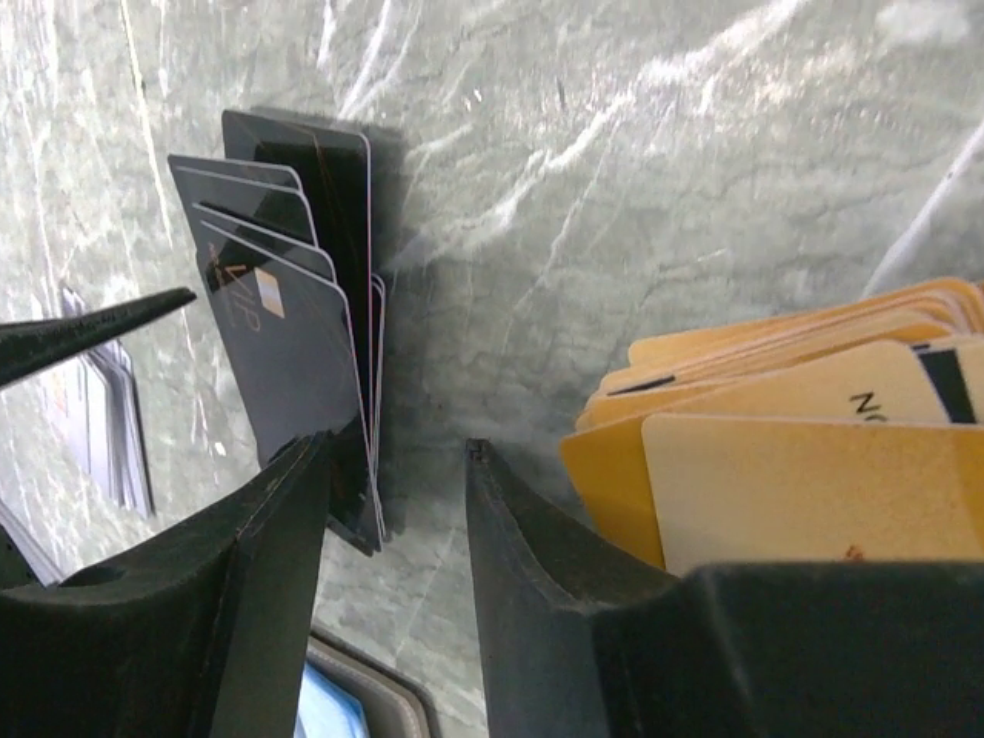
* **the card at (780,491) sideways correction (cm; positive means right):** 5.4
